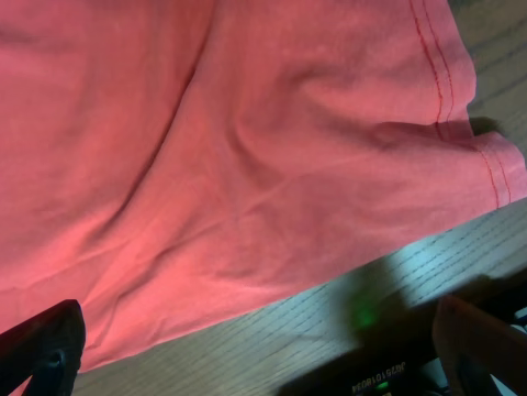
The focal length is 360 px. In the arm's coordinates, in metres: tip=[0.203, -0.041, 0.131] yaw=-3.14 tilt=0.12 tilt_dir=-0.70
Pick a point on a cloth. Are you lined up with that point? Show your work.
Cloth: at (179, 153)
Going straight down, the gripper lands at: (277, 173)
Gap right in the picture ~ -0.065 m
Gap up in the picture ~ 0.011 m
Picture right, in the arm's axes = (cos(yaw), sin(yaw)) = (cos(-3.14), sin(-3.14)) = (-1.000, -0.002)
Picture up, in the arm's axes = (-sin(yaw), cos(yaw)) = (0.002, -1.000)
Move = gap right * picture right + gap up * picture up = -0.065 * (-1.000, -0.002) + 0.011 * (0.002, -1.000) = (0.065, -0.011) m
Target = tip + move = (0.203, -0.041) + (0.065, -0.011) = (0.268, -0.052) m
Length of the move = sqrt(0.065**2 + (-0.011)**2) = 0.066 m
Lined up (within 0.02 m)? 0.066 >= 0.02, so no
